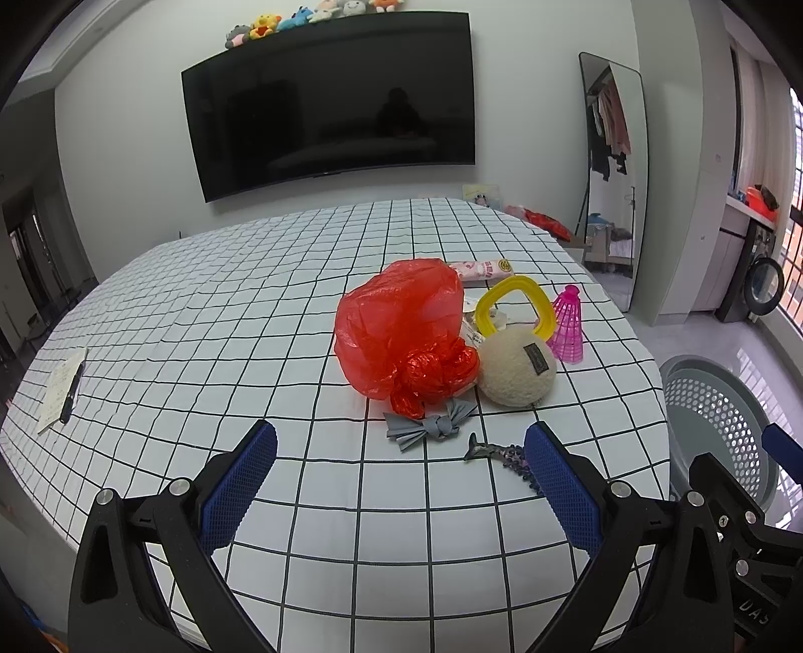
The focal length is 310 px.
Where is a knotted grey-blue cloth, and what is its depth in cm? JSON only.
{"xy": [405, 429], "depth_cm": 21.8}
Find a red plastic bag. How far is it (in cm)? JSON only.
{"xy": [400, 345], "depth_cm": 20.8}
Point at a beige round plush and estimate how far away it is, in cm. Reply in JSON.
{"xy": [517, 363], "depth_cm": 21.7}
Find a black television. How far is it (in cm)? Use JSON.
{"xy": [372, 89], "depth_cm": 102.6}
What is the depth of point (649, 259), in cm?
129.5
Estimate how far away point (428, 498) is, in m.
0.188
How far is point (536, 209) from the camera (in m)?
1.415
